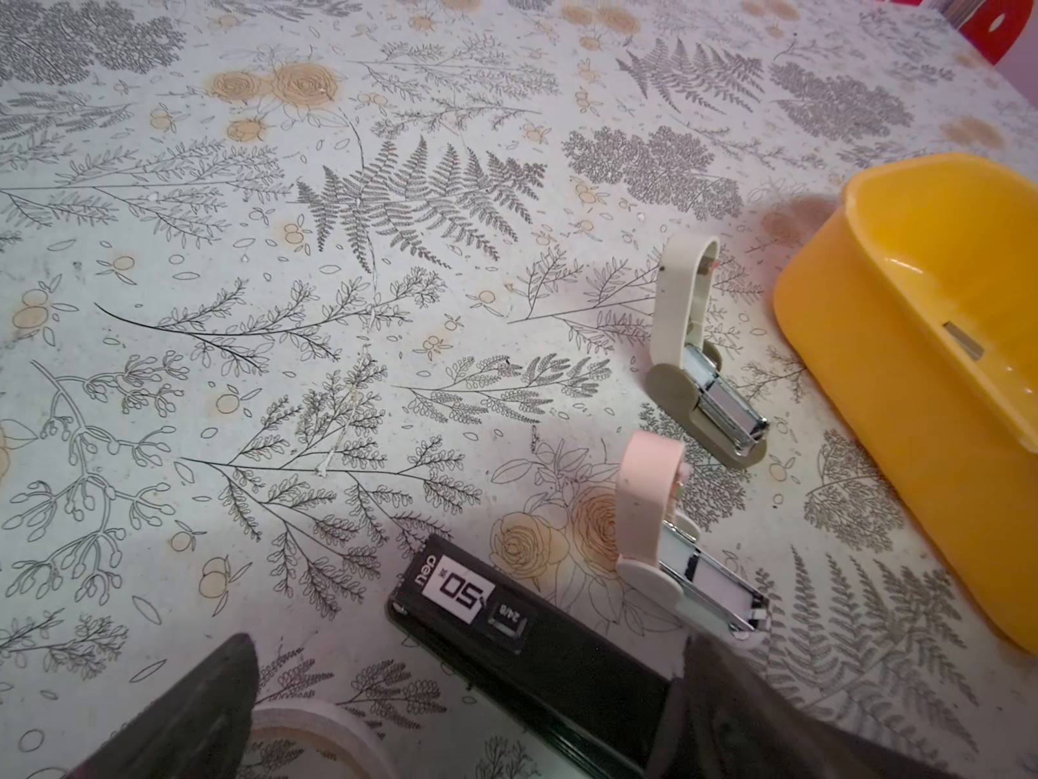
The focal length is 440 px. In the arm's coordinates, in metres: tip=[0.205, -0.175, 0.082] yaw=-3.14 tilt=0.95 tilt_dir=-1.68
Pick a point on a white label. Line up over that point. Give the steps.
White label: at (462, 592)
Going straight down, the gripper lands at: (436, 655)
Offset right in the image ≈ 0.004 m
Offset up in the image ≈ 0.016 m
Image right, in the arm's axes = (cos(yaw), sin(yaw)) = (cos(-3.14), sin(-3.14)) = (-1.000, -0.002)
Image up, in the arm's axes = (-sin(yaw), cos(yaw)) = (0.002, -1.000)
Move = offset right × image right + offset up × image up = 0.004 × (-1.000, -0.002) + 0.016 × (0.002, -1.000) = (-0.004, -0.016) m
New position = tip + move = (0.205, -0.175) + (-0.004, -0.016) = (0.201, -0.191) m
Length of the move = √((-0.004)² + (-0.016)²) = 0.016 m
Lined up before moving (within 0.02 m)? 0.016 < 0.02, so yes
